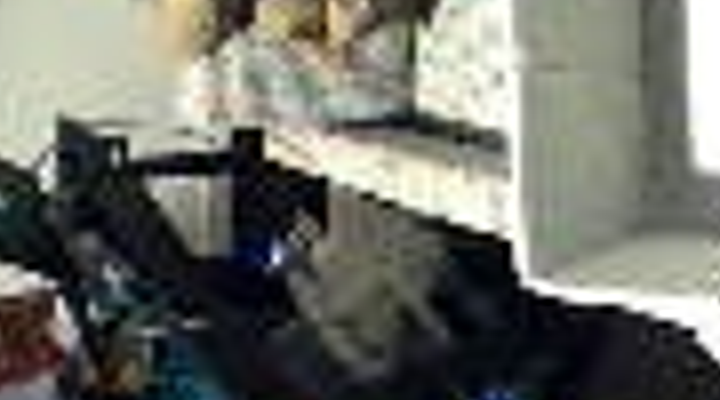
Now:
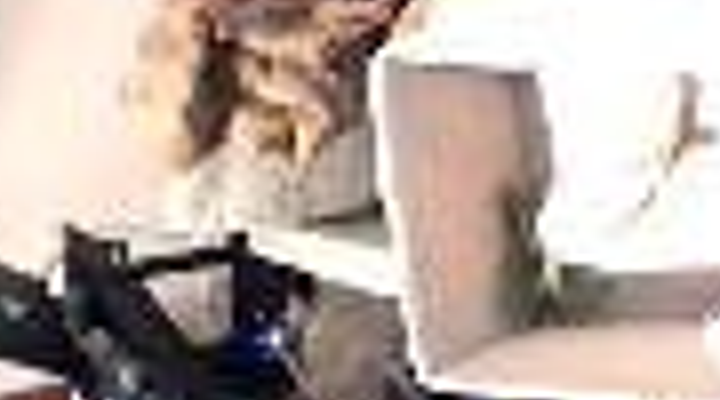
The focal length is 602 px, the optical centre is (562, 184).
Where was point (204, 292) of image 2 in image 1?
[203, 199]
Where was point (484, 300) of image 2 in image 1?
[599, 186]
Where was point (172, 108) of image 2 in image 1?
out of view
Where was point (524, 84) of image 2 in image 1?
out of view
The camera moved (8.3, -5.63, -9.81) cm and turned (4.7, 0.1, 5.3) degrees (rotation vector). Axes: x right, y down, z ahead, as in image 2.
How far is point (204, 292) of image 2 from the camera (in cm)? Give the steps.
In image 1: (203, 199)
Lens distortion: too large to triangulate
Depth by eye ≈ 234.3 cm
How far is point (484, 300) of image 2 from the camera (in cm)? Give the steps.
In image 1: (599, 186)
Lens distortion: small
Corrected for the turn = (599, 186) rotated by (-4.7, -0.1, -5.3) degrees = (600, 232)
Disparity in x = 600 - 484 = 116 px
Pixels from centre = 600 - 562 = 38 px
Depth = (focal length · move right - pixels from centre · move ahead) / disparity = (602 · 8.3 - 38 · (-9.81)) / 116 = (4996.6 - (-372.78)) / 116 = 5369.38 / 116 = 46.3 cm
